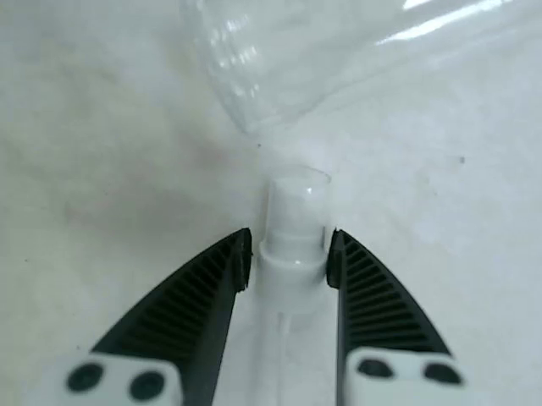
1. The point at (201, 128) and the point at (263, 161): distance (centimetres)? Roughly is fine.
2 cm
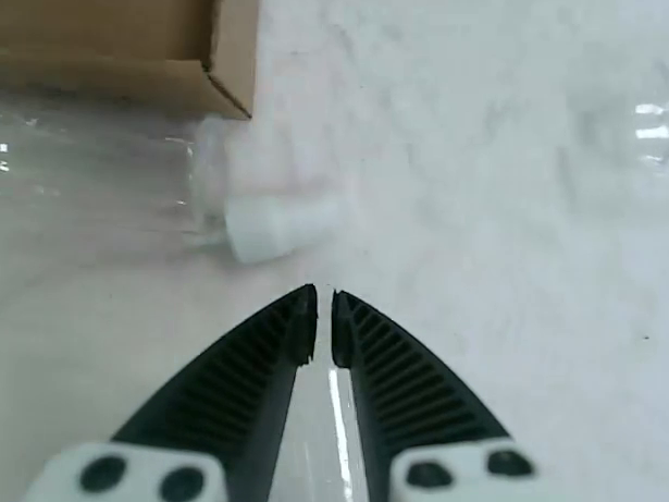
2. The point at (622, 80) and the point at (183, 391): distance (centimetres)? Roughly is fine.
19 cm
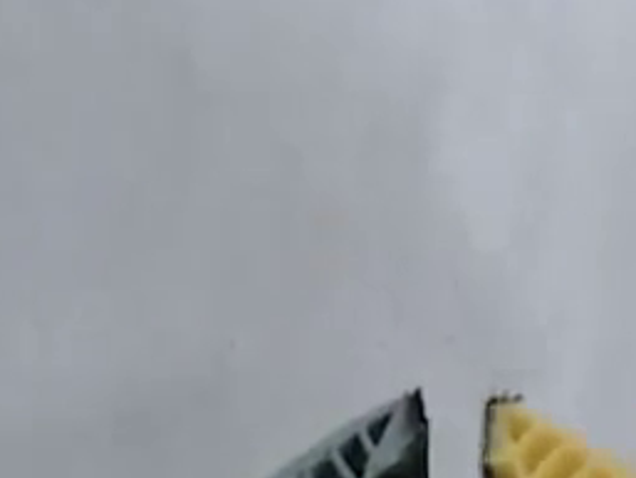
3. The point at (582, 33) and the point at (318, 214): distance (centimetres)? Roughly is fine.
5 cm
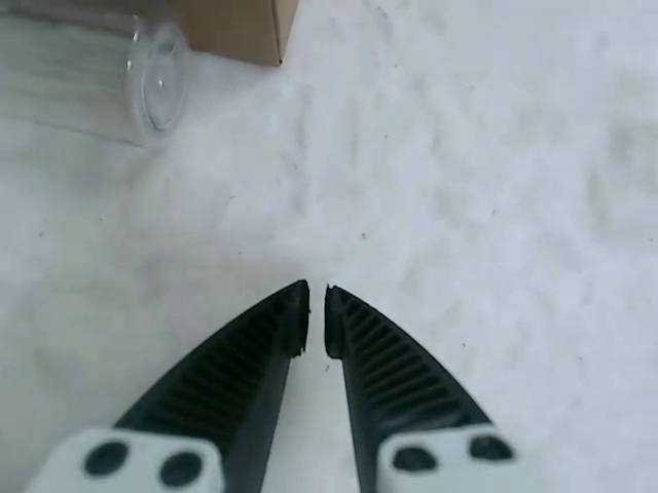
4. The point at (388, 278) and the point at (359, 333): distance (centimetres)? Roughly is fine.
4 cm
